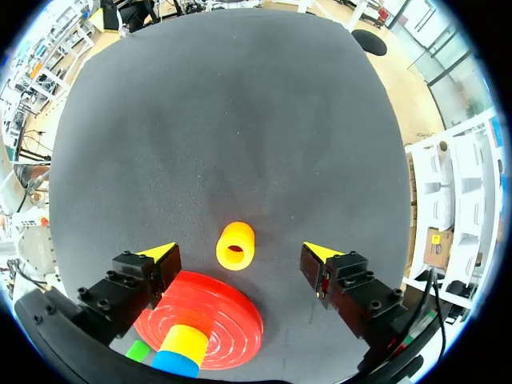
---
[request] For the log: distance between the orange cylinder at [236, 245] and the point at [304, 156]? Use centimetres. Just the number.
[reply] 11.4
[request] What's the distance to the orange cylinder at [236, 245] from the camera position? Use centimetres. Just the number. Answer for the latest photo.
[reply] 12.0
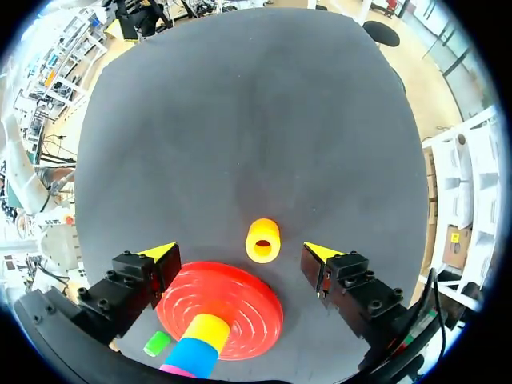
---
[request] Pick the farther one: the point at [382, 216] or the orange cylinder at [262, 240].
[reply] point at [382, 216]
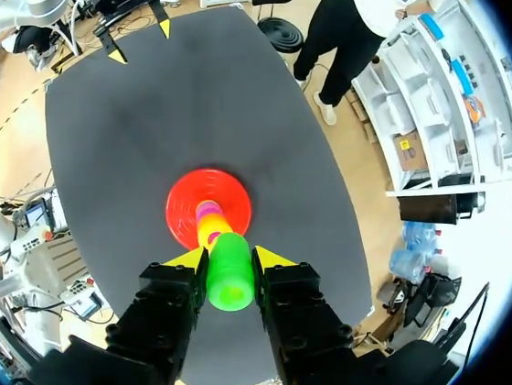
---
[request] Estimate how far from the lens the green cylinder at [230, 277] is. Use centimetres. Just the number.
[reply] 10.7
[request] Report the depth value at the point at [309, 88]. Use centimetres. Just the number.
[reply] 128.5
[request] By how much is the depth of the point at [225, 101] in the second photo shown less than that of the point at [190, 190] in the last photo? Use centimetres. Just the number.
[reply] 16.3
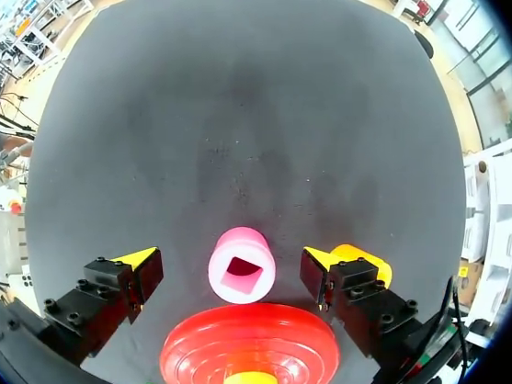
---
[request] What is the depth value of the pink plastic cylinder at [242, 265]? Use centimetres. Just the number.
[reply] 9.2
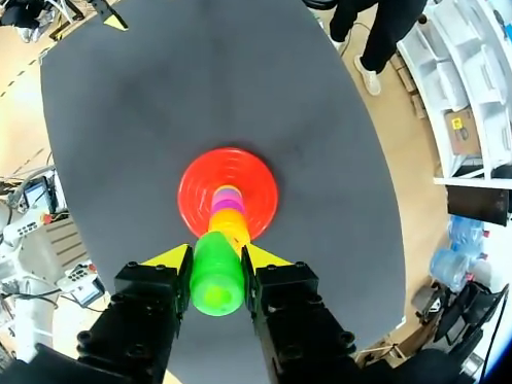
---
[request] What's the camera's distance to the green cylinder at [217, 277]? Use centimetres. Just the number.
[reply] 11.0
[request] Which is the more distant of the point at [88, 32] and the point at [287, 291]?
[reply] point at [88, 32]
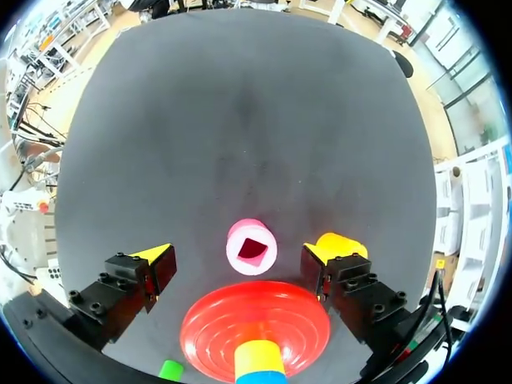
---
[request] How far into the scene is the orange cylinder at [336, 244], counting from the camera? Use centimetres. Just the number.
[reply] 14.2
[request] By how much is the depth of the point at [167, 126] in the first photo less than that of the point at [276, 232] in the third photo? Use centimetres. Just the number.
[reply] 24.8
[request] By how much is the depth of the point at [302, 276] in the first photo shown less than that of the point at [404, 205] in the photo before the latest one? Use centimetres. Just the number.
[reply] 108.1
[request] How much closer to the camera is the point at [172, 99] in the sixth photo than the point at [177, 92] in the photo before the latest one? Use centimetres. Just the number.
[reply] 17.9
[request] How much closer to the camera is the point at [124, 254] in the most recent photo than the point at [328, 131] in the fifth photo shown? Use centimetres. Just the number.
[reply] 23.8
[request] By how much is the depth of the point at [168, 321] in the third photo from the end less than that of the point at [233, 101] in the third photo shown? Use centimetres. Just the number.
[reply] 26.8
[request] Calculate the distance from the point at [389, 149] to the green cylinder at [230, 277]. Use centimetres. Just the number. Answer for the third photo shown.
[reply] 168.6
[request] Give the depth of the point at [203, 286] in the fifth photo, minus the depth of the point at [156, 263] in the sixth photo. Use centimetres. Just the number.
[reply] 2.8
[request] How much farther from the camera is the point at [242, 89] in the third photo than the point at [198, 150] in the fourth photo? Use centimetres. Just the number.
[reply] 25.9
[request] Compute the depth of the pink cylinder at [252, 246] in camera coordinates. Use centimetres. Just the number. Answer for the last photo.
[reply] 11.4
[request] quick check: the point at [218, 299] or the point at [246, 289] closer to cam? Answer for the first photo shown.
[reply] point at [218, 299]
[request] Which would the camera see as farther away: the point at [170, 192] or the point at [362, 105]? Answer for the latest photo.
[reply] point at [362, 105]
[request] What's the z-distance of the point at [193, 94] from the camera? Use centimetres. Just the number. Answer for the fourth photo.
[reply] 14.9
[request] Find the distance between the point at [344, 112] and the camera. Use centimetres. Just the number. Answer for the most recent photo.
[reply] 18.5
